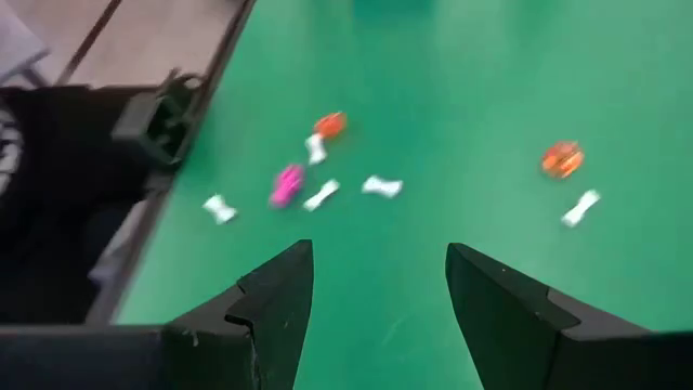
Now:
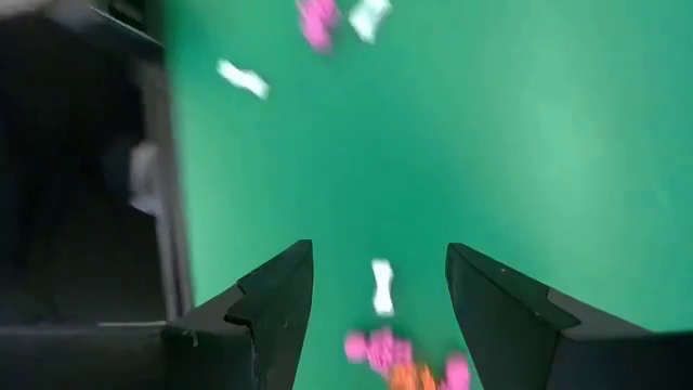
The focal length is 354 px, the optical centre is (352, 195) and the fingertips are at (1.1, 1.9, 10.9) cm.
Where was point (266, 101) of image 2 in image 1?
[230, 229]
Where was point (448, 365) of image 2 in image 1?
out of view
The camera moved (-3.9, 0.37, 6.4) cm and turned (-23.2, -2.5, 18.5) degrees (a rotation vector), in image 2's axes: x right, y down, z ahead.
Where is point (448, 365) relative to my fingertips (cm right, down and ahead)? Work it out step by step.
Match in image 1: out of view, so can't triangulate
Estimated depth ≈ 18.1 cm
Right of the camera = (x - centre x) · depth / focal length = (448 - 352) · 18.1 / 354 = 4.9 cm
Down from the camera = (y - centre y) · depth / focal length = (365 - 195) · 18.1 / 354 = 8.7 cm
Offset = (right, down, depth) - fingertips = (4.9, 8.7, 18.1) - (1.1, 1.9, 10.9) = (3.8, 6.8, 7.2) cm
Between the fingers? no
